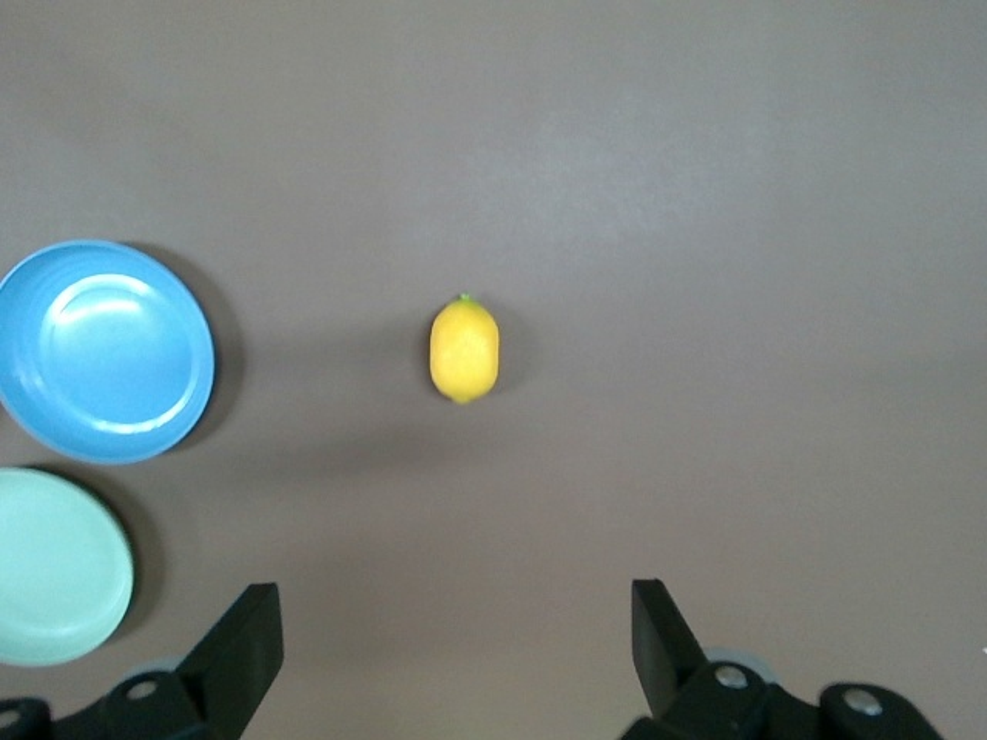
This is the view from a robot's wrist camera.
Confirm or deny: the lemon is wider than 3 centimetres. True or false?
True.
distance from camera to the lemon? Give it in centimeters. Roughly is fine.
49
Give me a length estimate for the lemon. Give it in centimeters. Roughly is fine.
9
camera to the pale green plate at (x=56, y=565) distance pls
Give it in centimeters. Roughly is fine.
58
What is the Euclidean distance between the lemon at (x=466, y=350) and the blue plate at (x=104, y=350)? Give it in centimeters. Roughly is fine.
34
